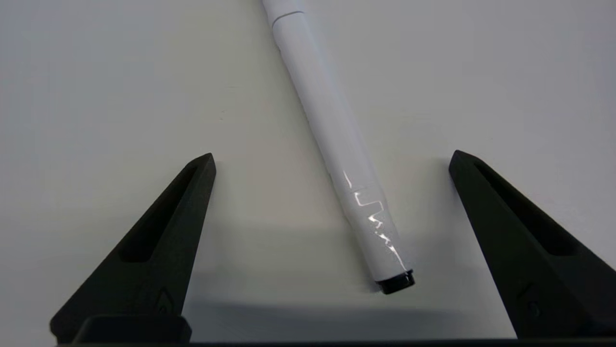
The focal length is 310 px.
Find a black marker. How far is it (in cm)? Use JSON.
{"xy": [337, 140], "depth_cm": 13.0}
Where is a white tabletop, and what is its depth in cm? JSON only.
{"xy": [96, 96], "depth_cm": 14.5}
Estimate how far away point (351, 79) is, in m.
0.149
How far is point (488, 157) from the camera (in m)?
0.138
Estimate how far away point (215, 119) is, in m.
0.142
